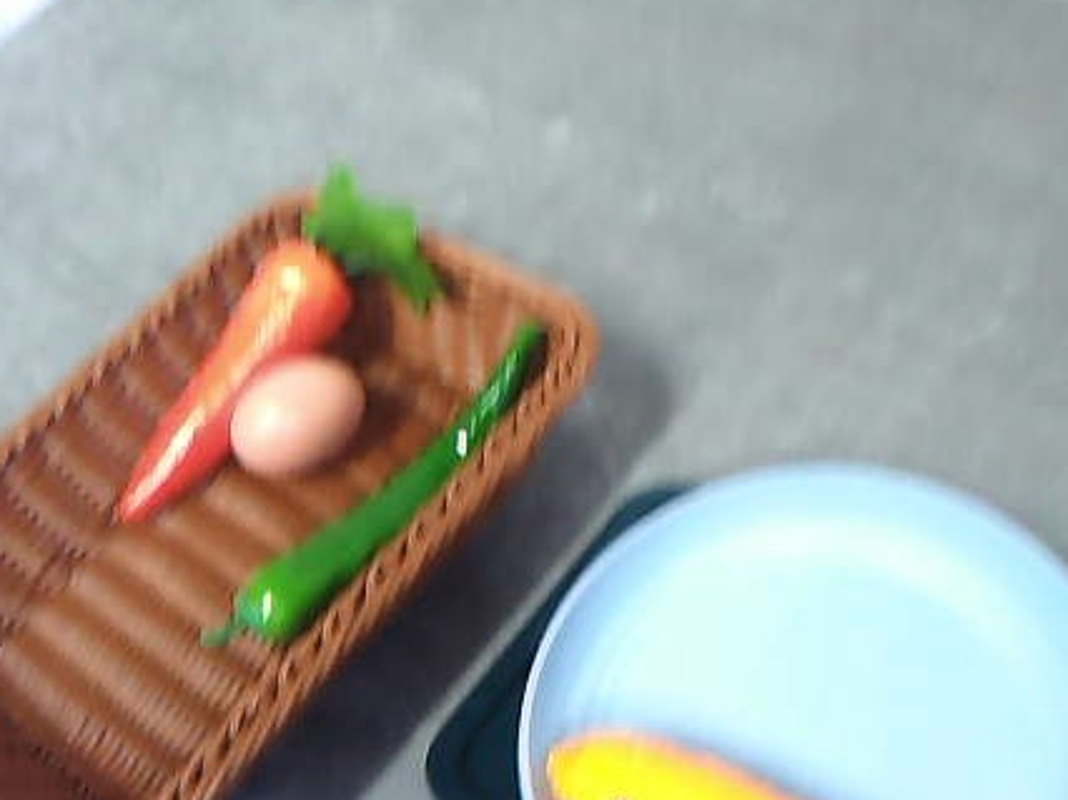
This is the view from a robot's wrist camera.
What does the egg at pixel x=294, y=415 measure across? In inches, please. ~2.4 in.
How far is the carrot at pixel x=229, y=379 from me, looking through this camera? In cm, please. ~48.5 cm.
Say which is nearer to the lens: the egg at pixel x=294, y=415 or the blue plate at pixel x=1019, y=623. The blue plate.
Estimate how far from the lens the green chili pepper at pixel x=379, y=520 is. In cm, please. ~44.4 cm.
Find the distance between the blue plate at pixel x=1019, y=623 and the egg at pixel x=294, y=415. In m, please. ~0.295 m.
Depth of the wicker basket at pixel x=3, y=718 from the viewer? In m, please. ~0.459 m.
